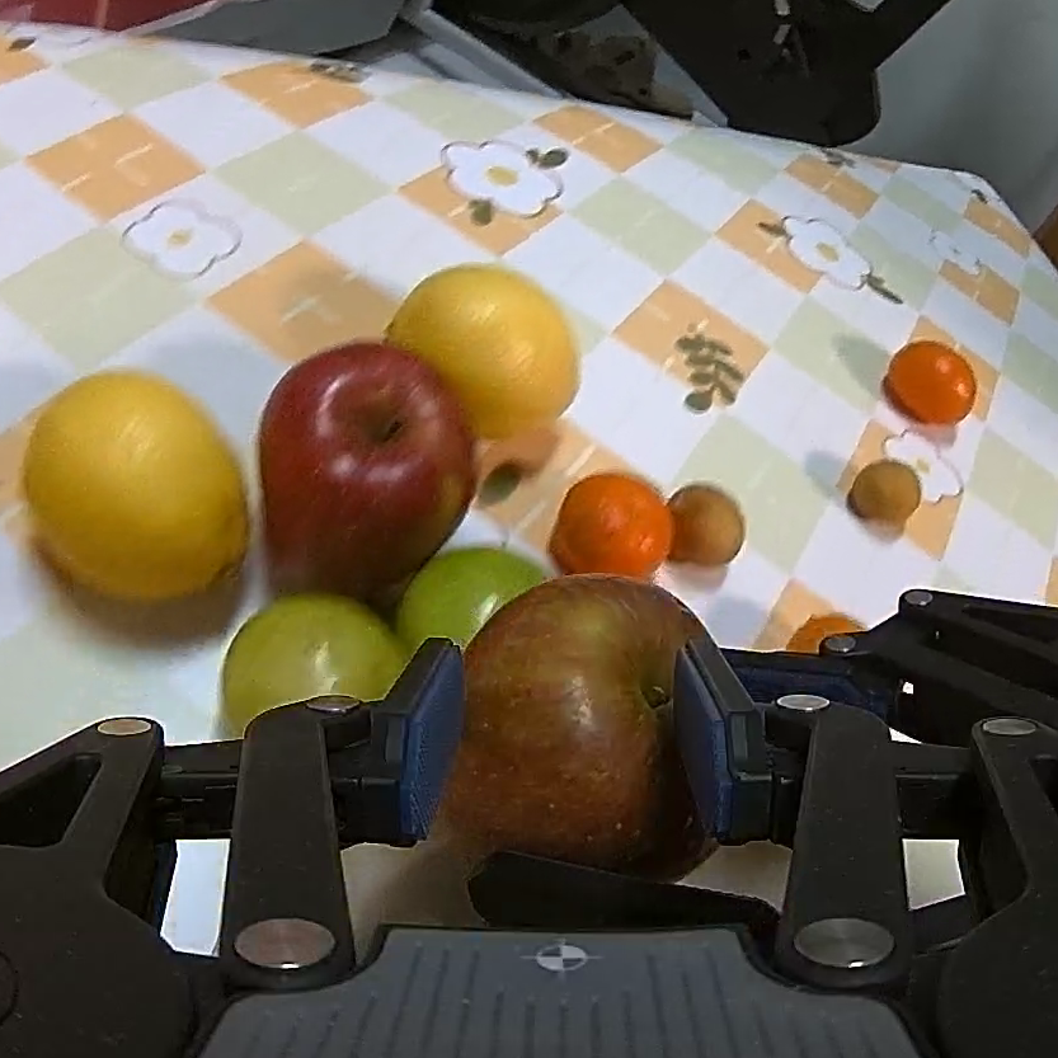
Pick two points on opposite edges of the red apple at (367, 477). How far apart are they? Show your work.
True size ≈ 5.5 cm
Opposite edges: (261, 477), (474, 477)
Size in the image = 474 - 261 = 213 px
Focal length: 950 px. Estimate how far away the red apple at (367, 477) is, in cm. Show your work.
Distance from the camera = focal length · true size / size in the image = 950 · 5.5 / 213 = 24.5 cm
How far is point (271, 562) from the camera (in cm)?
26.3
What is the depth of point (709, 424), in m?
0.369
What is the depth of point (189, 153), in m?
0.361
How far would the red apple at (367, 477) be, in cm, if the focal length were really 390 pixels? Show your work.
Distance from the camera = focal length · true size / size in the image = 390 · 5.5 / 213 = 10.1 cm
